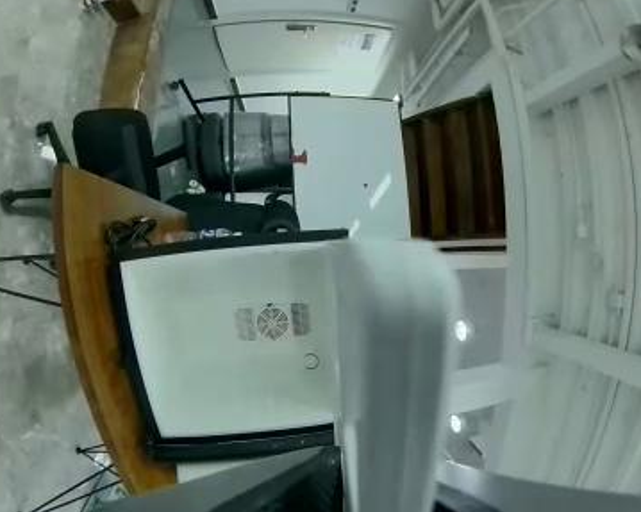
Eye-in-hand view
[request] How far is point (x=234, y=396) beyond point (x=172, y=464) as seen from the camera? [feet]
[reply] 0.8
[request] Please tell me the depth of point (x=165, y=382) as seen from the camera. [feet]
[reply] 1.7
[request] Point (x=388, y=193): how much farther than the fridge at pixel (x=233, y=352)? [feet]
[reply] 4.4
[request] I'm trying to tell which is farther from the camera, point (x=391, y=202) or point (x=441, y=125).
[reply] point (x=441, y=125)
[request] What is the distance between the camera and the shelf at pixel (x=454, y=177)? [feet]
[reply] 7.2
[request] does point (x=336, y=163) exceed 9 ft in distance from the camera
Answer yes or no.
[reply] no
